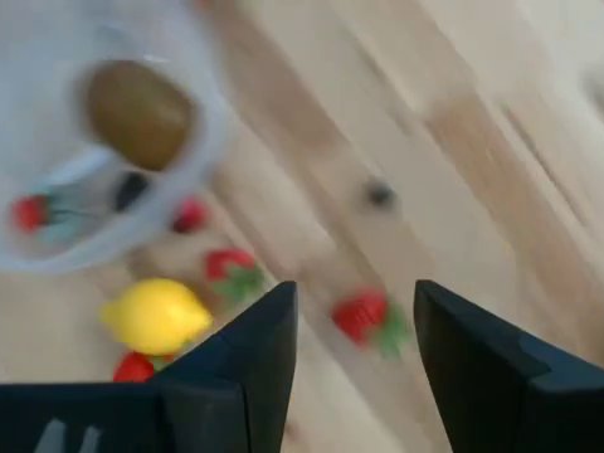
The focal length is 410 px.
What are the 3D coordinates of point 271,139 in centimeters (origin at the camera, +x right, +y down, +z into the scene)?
(-1.9, -5.5, 25.8)

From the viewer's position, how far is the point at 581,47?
0.803 feet

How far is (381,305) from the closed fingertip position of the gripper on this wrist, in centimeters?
14.3

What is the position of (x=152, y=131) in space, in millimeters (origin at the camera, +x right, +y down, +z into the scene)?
(-81, -52, 226)

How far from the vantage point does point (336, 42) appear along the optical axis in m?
0.254

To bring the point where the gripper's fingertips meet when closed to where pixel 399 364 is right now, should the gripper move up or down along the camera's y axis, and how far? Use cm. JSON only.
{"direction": "down", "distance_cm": 6.8}

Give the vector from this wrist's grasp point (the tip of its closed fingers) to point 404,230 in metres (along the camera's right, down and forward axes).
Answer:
(0.049, -0.016, 0.145)

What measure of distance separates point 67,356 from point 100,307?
3.9 centimetres

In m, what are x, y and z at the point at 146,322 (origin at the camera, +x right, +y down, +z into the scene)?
(-0.084, 0.052, 0.224)

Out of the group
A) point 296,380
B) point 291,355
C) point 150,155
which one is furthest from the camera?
point 296,380

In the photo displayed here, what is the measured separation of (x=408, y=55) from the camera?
252 millimetres

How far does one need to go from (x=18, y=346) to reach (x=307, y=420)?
0.638 ft

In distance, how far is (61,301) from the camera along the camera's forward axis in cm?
26.9

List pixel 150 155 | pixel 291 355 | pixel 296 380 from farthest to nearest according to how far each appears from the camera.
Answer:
1. pixel 296 380
2. pixel 150 155
3. pixel 291 355

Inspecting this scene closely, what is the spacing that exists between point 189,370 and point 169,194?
8.49 inches

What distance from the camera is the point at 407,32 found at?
0.825 feet

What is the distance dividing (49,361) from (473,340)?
11.31 inches

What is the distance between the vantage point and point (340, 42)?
254 mm

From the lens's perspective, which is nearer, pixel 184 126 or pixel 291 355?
pixel 291 355

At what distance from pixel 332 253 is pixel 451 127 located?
108 mm

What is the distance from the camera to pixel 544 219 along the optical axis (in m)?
0.247

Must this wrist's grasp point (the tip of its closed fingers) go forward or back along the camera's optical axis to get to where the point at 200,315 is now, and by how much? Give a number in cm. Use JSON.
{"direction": "forward", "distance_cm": 12.8}

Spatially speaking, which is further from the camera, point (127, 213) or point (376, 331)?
point (127, 213)

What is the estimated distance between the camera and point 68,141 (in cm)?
26.6

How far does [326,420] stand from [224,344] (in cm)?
21.7

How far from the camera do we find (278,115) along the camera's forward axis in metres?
0.257
